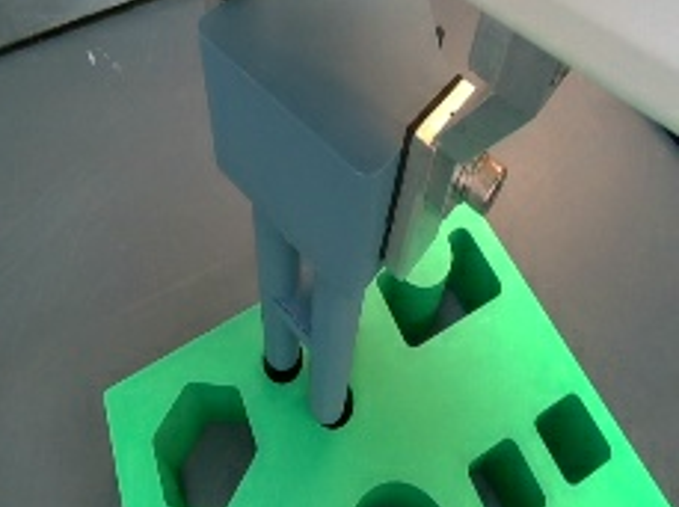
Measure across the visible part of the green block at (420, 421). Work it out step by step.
True size ≈ 24.9 cm
Edges: (111, 421), (612, 421)
Size in the image = 612 − 111 = 501 px
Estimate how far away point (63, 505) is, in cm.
27.1
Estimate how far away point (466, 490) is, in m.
0.214
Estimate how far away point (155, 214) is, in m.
0.353
